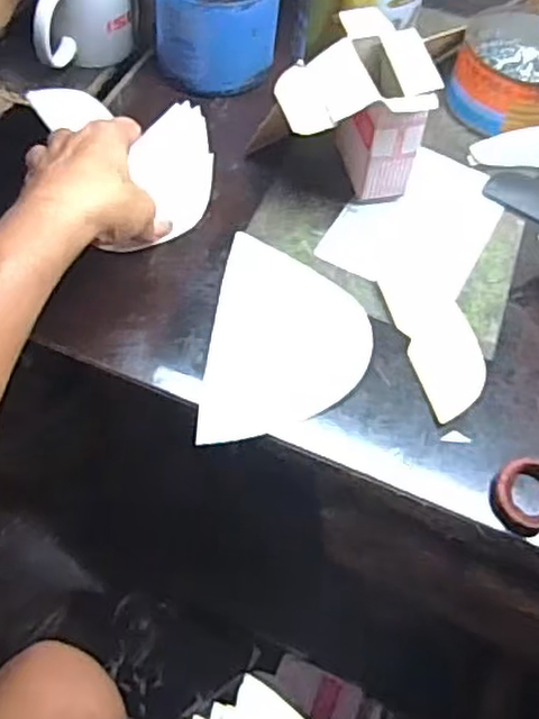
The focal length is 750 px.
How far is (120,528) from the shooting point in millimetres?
1004

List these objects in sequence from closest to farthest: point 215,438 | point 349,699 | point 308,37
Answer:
point 215,438
point 308,37
point 349,699

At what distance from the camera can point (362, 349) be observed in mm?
478

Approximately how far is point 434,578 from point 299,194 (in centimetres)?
27.8

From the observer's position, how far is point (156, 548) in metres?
1.008

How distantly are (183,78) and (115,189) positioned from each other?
8.78 inches

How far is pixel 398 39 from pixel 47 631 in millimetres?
817

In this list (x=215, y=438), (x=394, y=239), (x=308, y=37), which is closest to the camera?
(x=215, y=438)

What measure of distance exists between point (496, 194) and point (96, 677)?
44.6cm

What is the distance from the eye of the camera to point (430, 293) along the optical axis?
1.723ft

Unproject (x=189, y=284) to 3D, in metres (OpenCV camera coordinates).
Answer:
(-0.055, -0.052, 0.504)

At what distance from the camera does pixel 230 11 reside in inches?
21.49

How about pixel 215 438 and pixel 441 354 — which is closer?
pixel 215 438

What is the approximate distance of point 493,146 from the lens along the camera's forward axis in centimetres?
57.5

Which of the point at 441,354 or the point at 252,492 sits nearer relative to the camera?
the point at 441,354

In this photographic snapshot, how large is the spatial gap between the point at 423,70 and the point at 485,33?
7.39 inches

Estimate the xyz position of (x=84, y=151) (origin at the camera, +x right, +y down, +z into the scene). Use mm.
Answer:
(-110, -124, 427)

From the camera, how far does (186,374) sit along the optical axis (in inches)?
18.28

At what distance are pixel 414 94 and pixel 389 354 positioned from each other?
0.167 m

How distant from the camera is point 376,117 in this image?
495mm

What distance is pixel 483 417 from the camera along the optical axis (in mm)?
477

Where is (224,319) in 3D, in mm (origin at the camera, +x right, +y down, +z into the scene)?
(-30, -27, 486)
